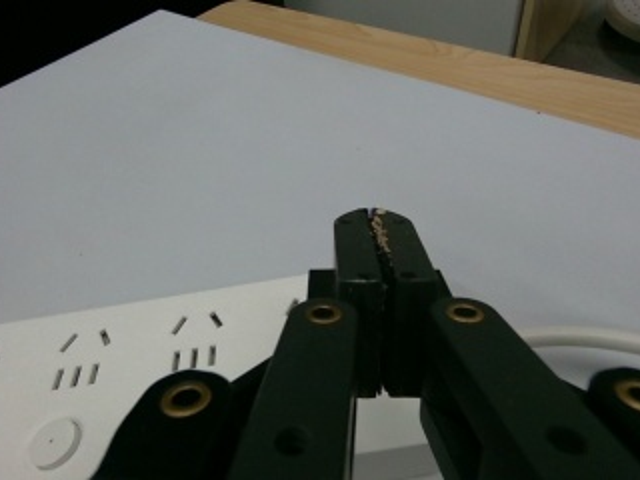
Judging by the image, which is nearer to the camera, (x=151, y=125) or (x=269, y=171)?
(x=269, y=171)

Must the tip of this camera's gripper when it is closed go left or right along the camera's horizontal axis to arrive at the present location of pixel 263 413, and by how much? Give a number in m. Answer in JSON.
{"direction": "left", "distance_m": 0.019}

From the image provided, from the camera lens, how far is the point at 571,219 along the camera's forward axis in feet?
0.704

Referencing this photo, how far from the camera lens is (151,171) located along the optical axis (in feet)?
0.956

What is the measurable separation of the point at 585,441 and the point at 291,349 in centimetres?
3.9

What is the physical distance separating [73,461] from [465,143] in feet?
0.807

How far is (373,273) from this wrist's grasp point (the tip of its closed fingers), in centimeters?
2.8

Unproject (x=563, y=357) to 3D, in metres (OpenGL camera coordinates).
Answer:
(0.095, -0.046, -0.167)

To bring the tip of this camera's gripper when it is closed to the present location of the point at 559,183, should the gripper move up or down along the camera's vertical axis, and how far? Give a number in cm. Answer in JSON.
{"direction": "up", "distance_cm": 3.7}

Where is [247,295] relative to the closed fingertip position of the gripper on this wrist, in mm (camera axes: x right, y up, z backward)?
(-40, -15, -56)

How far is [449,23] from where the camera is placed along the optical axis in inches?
49.57

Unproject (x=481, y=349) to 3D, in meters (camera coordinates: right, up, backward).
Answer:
(0.024, -0.016, -0.063)

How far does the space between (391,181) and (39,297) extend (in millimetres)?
199

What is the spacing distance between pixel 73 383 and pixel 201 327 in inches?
1.85

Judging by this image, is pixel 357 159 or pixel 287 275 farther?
pixel 357 159

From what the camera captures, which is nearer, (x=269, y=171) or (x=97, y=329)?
(x=97, y=329)

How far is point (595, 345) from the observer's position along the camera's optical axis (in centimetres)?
15.0

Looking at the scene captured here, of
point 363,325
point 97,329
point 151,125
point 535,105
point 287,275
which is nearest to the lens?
point 363,325

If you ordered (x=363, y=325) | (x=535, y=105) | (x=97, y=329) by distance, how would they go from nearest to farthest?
(x=363, y=325), (x=97, y=329), (x=535, y=105)

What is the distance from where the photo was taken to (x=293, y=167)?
0.897 ft

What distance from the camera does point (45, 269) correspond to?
0.241 m

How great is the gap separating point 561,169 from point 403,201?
90 mm

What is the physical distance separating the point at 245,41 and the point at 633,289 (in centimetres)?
36.8

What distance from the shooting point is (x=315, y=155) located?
278 millimetres

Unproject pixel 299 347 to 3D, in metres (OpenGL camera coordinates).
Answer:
(-0.003, -0.016, -0.065)

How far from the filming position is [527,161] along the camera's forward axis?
24.5 cm

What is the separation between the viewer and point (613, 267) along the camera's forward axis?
0.192m
